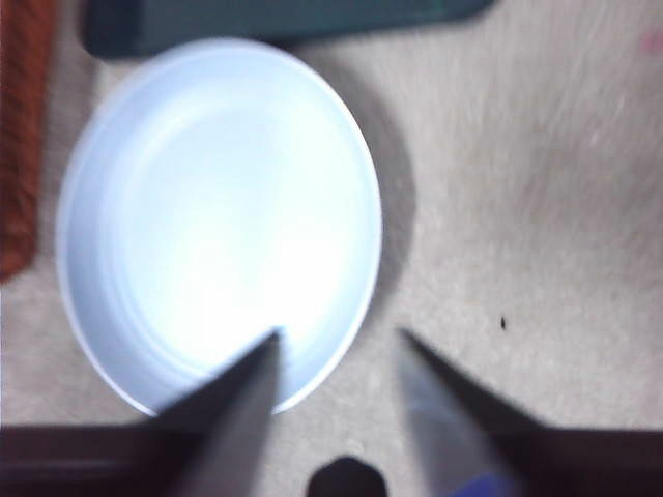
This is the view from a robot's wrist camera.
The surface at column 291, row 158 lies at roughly 9.9 inches from the camera.
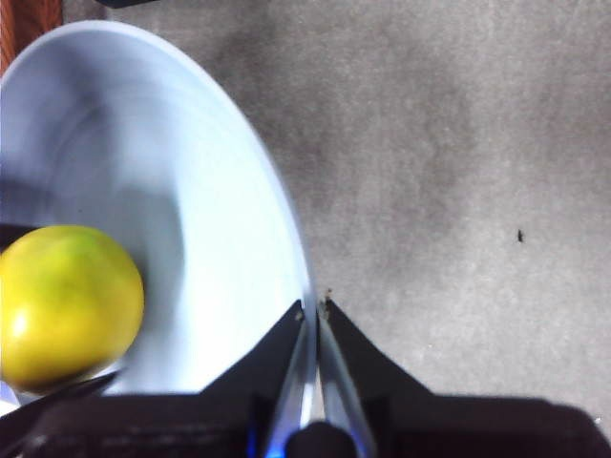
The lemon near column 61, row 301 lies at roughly 6.1 inches from the camera.
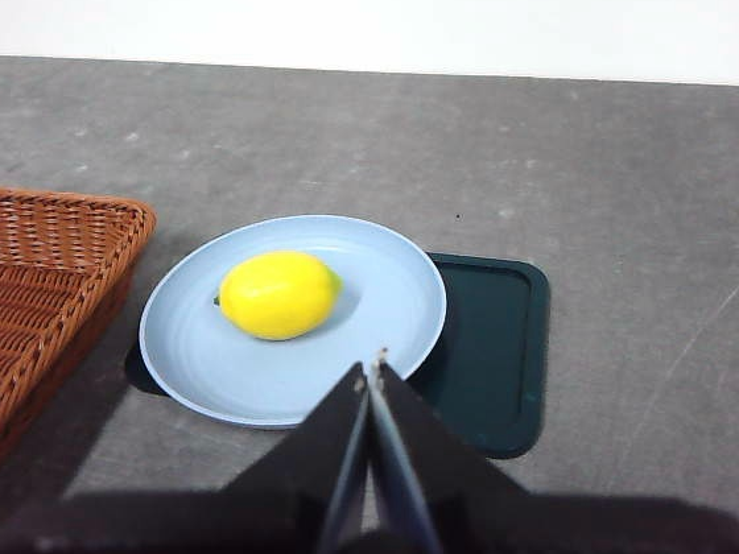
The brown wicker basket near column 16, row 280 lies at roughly 18.2 inches from the camera.
